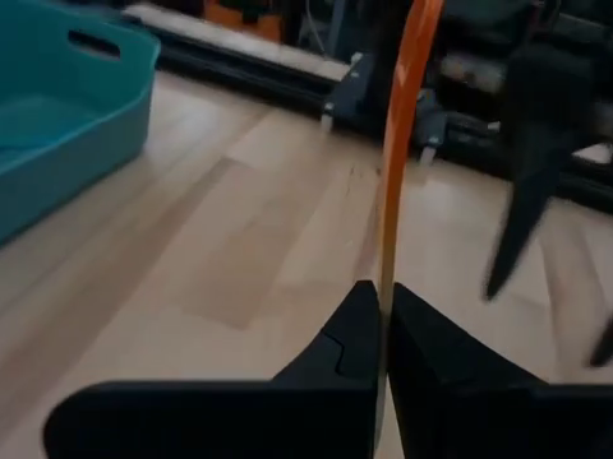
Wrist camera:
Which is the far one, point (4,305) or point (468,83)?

point (4,305)

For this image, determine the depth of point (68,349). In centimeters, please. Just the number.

20.5

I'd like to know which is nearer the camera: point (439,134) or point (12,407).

point (12,407)

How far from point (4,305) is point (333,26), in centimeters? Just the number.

285.4

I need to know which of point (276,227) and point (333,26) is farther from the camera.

point (333,26)

